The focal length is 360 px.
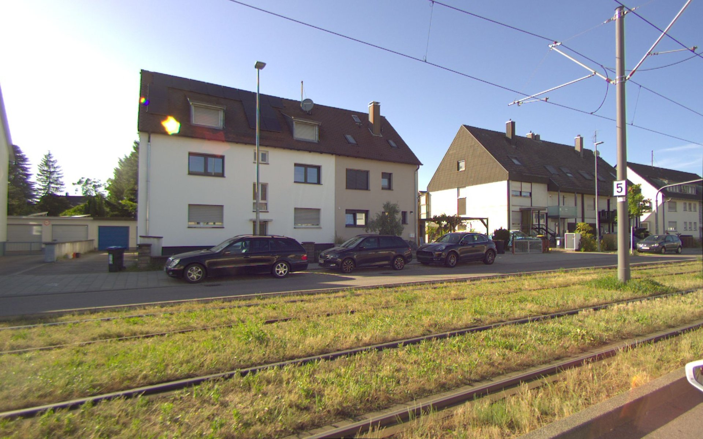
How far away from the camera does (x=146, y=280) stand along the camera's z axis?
11304mm

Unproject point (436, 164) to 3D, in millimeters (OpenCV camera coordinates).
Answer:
(9545, -6412, 41727)

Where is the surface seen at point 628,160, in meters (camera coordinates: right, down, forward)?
(40.46, -8.73, 53.27)

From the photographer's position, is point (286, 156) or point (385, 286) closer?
point (385, 286)

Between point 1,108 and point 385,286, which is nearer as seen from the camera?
point 385,286

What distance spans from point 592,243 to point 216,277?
3007cm

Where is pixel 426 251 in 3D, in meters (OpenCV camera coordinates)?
(3.41, 1.34, 16.94)

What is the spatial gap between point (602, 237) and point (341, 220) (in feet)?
77.7

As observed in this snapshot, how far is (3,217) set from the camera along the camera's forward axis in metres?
23.4

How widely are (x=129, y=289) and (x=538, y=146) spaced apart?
1732 inches

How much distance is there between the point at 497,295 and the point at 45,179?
88.2 m

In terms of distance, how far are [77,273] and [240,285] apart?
6.52m

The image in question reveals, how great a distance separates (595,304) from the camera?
6717mm

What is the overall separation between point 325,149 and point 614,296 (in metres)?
19.0

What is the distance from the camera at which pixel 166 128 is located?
1944cm

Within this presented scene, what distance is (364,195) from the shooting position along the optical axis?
25.9 m

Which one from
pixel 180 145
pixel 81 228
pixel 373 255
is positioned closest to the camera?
pixel 373 255

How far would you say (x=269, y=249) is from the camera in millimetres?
12713

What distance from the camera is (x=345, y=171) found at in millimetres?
25457

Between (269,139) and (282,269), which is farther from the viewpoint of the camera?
(269,139)

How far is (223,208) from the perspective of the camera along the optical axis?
2114 centimetres

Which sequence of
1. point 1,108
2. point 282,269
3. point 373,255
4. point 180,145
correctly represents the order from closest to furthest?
1. point 282,269
2. point 373,255
3. point 180,145
4. point 1,108

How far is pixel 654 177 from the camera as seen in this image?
50.0m
